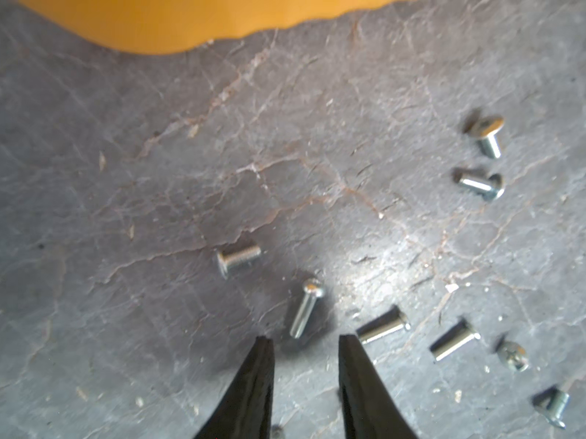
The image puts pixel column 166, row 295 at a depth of 9.8 cm.
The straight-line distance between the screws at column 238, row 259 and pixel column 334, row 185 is 4.6 cm.
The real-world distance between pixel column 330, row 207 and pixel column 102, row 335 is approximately 10.0 cm.
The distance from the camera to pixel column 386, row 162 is 9.7 cm.
